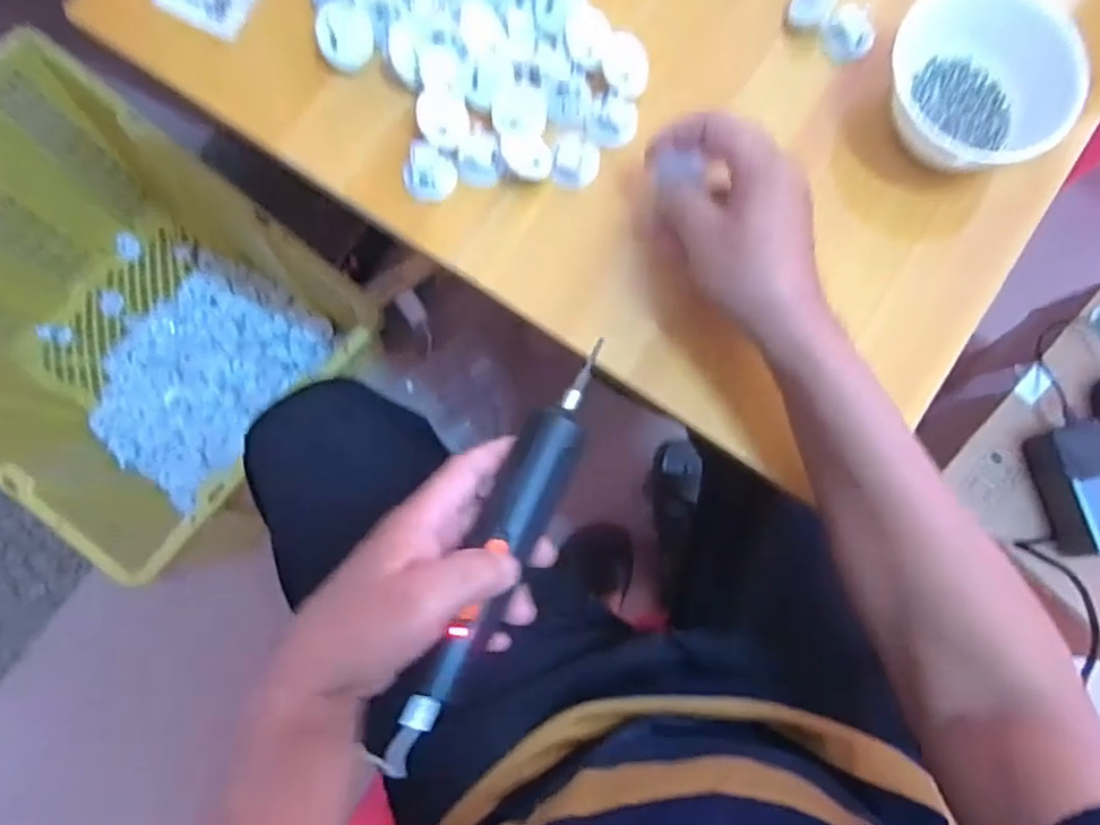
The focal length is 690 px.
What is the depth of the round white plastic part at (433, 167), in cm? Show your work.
Edge pixels: (423, 141), (423, 203)
Real size ≈ 3.8 cm
Size in pixels = 203 - 141 = 62 px
Depth = focal length × real size / size in pixels = 690 × 3.8 / 62 = 42.3 cm
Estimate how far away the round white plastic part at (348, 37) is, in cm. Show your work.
Edge pixels: (344, 0), (344, 73)
Real size ≈ 4.5 cm
Size in pixels = 73 - 0 = 73 px
Depth = focal length × real size / size in pixels = 690 × 4.5 / 73 = 42.5 cm
